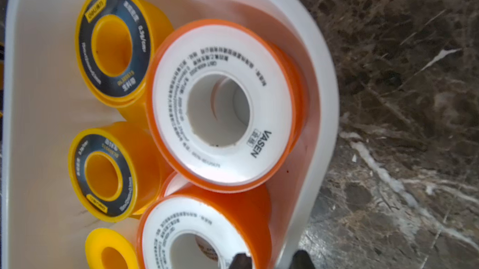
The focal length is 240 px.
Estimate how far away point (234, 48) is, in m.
0.094
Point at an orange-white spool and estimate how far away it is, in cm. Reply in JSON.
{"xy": [200, 226], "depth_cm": 10.9}
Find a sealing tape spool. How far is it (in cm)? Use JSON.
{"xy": [251, 108], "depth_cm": 9.6}
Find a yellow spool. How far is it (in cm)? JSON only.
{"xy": [118, 168], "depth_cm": 13.0}
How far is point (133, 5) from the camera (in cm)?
11.3
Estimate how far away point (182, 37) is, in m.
0.098
